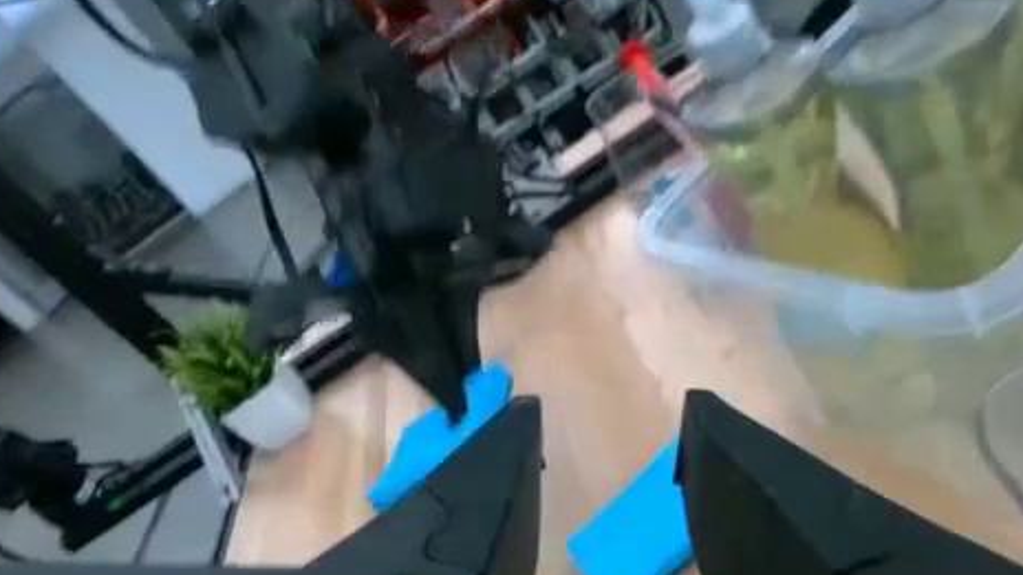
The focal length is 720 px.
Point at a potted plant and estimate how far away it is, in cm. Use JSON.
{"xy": [250, 391], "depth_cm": 69.9}
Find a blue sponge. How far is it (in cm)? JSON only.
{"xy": [631, 549], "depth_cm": 38.6}
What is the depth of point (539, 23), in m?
2.26
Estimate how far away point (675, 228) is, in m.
0.36
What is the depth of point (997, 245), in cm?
27.1
